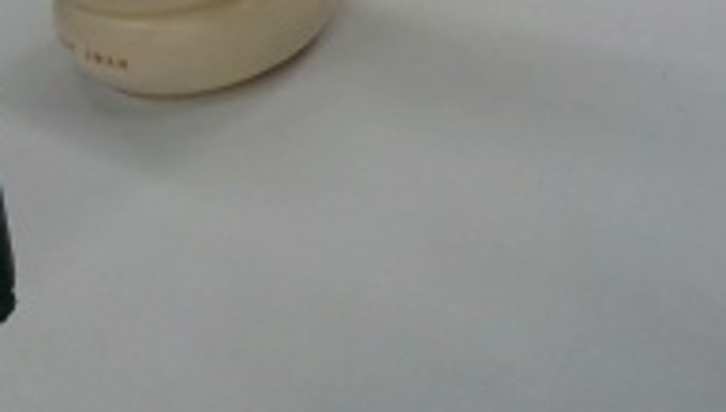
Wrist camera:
Q1. please estimate depth for point (136,410)
In cm, please. Answer in a sentence.
A1. From the lens, point (136,410) is about 19cm away.

Q2. What is the direct line distance between point (675,204) and point (301,398) (cm)? Answer in a sentence.
A2. Between point (675,204) and point (301,398), the distance is 11cm.

Q3. does the camera sit more than 46cm from point (166,331)
(yes/no)
A3. no

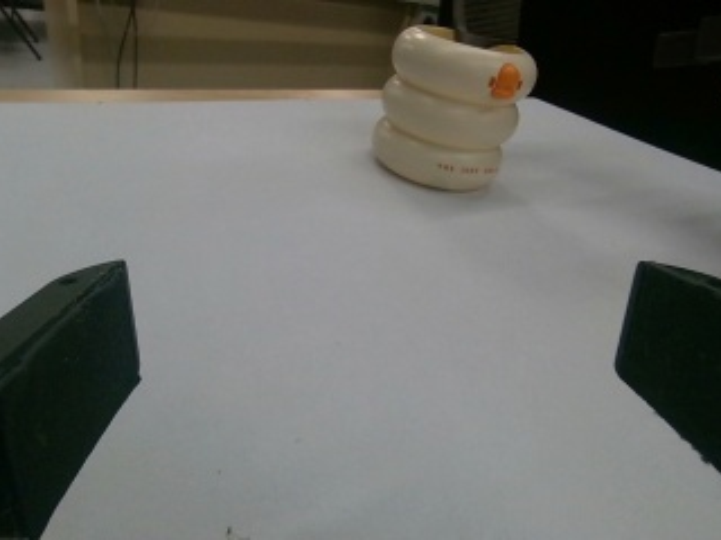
Q4. please estimate depth for point (523,493)
In cm, please. Answer in a sentence.
A4. From the lens, point (523,493) is about 17cm away.

Q5. What is the direct line distance between point (523,493) and point (336,239) (cm)? Answer in a sentence.
A5. Between point (523,493) and point (336,239), the distance is 16cm.

Q6. does the camera sit more than 3cm from point (55,388)
(yes/no)
A6. yes

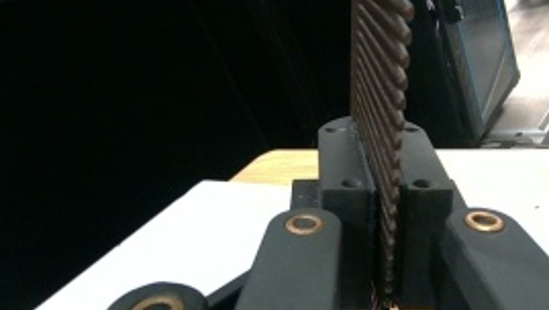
Q7. please estimate depth for point (511,158)
In cm, please. Answer in a sentence.
A7. From the lens, point (511,158) is about 35cm away.

Q8. What is the direct line distance between point (274,11) and point (170,92) (cm)? Answer in a sentence.
A8. Between point (274,11) and point (170,92), the distance is 37cm.

Q9. does the camera sit more than 67cm from point (484,164)
(yes/no)
A9. no

